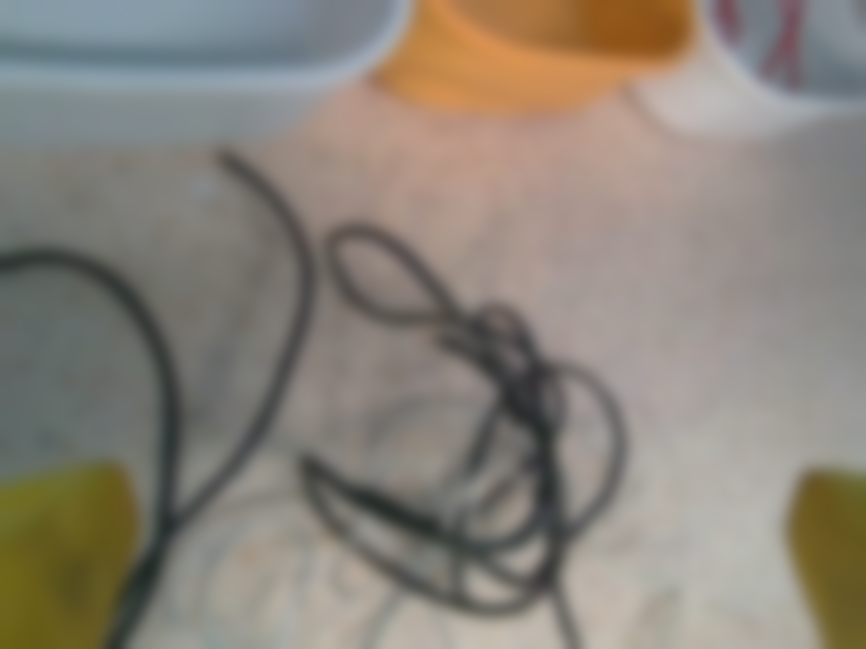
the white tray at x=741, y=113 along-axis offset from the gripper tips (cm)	27.4
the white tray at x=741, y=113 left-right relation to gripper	right
